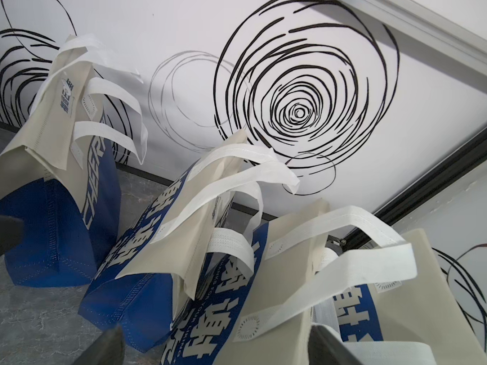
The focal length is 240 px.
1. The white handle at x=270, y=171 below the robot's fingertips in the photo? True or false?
False
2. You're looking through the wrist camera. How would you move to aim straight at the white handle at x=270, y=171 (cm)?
Right 5.1 cm / up 0.5 cm
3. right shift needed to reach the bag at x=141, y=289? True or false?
False
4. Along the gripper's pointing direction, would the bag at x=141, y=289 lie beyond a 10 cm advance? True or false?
True
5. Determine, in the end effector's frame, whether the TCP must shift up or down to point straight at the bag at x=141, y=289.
Down
